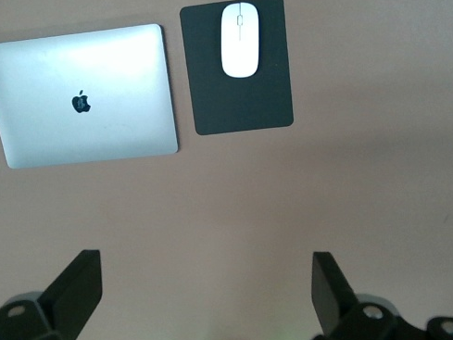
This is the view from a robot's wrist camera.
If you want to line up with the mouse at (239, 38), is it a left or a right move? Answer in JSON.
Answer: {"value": "right"}
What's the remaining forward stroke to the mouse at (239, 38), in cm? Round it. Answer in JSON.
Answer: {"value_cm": 40}
